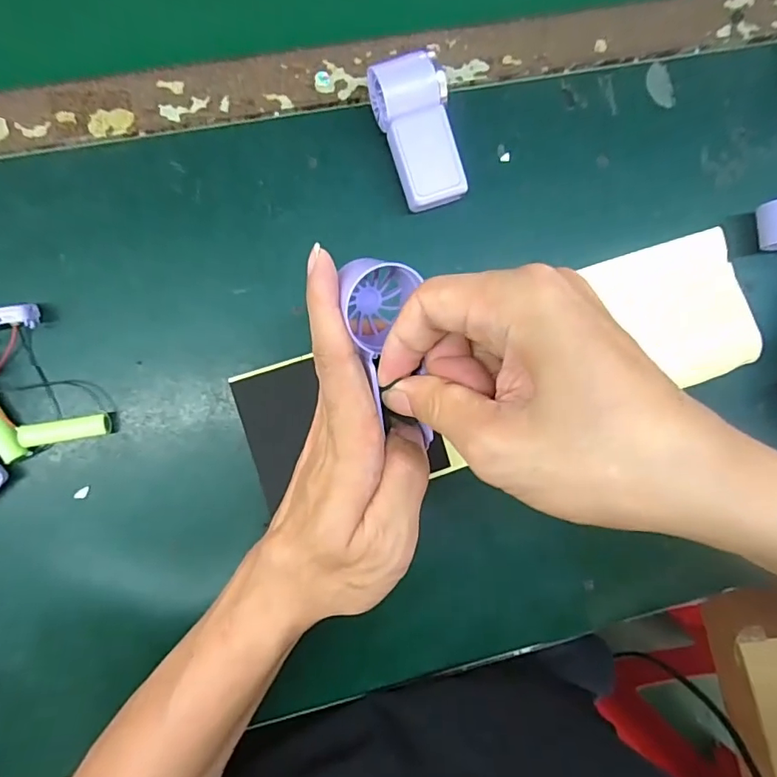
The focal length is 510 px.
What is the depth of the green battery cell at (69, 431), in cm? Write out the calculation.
Opposite edges: (17, 438), (112, 424)
Real size ≈ 6.1 cm
Size in pixels = √((112 - 17)² + (438 - 424)²) = 96 px
Depth = focal length × real size / size in pixels = 510 × 6.1 / 96 = 32.4 cm
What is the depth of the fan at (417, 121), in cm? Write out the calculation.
Opposite edges: (397, 57), (446, 204)
Real size ≈ 10.2 cm
Size in pixels = √((446 - 397)² + (204 - 57)²) = 155 px
Depth = focal length × real size / size in pixels = 510 × 10.2 / 155 = 33.6 cm
